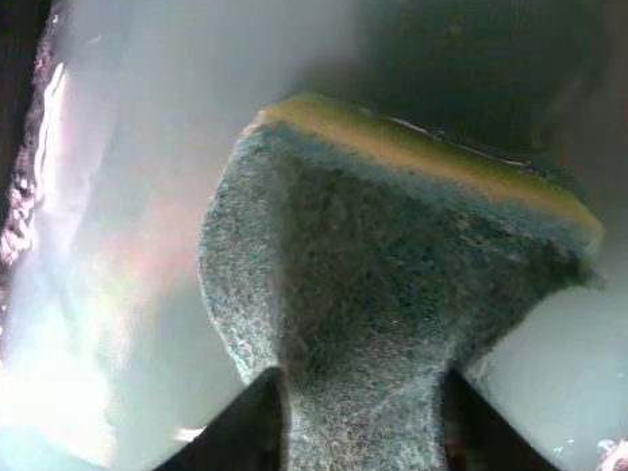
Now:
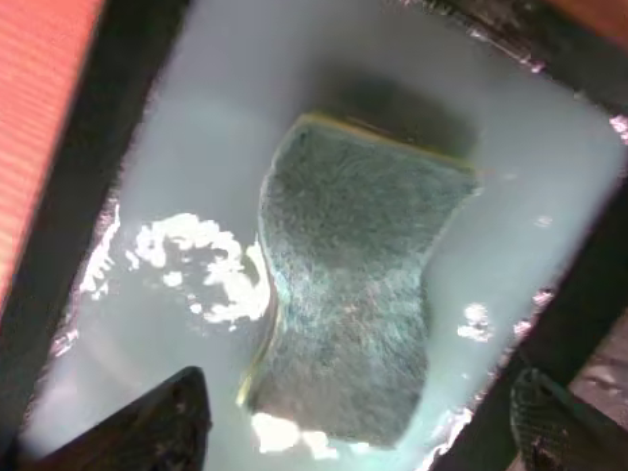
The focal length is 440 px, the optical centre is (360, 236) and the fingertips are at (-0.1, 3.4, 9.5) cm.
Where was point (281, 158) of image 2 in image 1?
[224, 186]
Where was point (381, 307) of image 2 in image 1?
[393, 428]
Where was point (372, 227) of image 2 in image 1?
[380, 320]
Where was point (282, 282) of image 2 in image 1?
[243, 368]
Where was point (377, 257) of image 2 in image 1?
[388, 363]
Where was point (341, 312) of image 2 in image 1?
[325, 437]
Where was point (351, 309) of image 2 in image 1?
[340, 436]
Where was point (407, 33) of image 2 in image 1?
out of view
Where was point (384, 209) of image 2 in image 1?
[404, 294]
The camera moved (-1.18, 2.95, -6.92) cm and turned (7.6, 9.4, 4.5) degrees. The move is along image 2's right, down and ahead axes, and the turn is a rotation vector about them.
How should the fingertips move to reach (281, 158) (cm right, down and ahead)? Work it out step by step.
Same point in image 1: (224, 186)
Lens distortion: small
Without the rotation = (224, 186) rotated by (-7.6, -9.4, -4.5) degrees = (139, 258)
Parallax in x = 139 − 281 = -142 px
Pixels from centre = 139 − 360 = -221 px
Depth = (focal length × move right − pixels from centre × move ahead) / parallax = (440 × (-1.18) − (-221) × (-6.92)) / (-142) = (-519.2 − 1529.32) / (-142) = -2048.52 / (-142) = 14.4 cm
Right of the camera = (x − centre x) × depth / focal length = (281 − 360) × 14.4 / 440 = -2.6 cm
Down from the camera = (y − centre y) × depth / focal length = (158 − 236) × 14.4 / 440 = -2.6 cm
Offset = (right, down, depth) − fingertips = (-2.6, -2.6, 14.4) − (-0.1, 3.4, 9.5) = (-2.5, -6.0, 4.9) cm
Would closing now pinch that exact spot? no
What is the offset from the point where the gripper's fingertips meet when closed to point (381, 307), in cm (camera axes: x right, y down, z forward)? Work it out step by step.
Same point in image 1: (393, 428)
Lens distortion: small
Without the rotation = (393, 428) rotated by (-7.6, -9.4, -4.5) degrees = (339, 501)
Parallax in y = 501 − 307 = 194 px
Pixels from centre = 501 − 236 = 265 px
Depth = (focal length × move down − pixels from centre × move ahead) / parallax = (440 × 2.95 − 265 × (-6.92)) / 194 = (1298 − (-1833.8)) / 194 = 3131.8 / 194 = 16.1 cm
Right of the camera = (x − centre x) × depth / focal length = (381 − 360) × 16.1 / 440 = 0.8 cm
Down from the camera = (y − centre y) × depth / focal length = (307 − 236) × 16.1 / 440 = 2.6 cm
Offset = (right, down, depth) − fingertips = (0.8, 2.6, 16.1) − (-0.1, 3.4, 9.5) = (0.9, -0.8, 6.6) cm
Would closing now pinch that exact spot? no
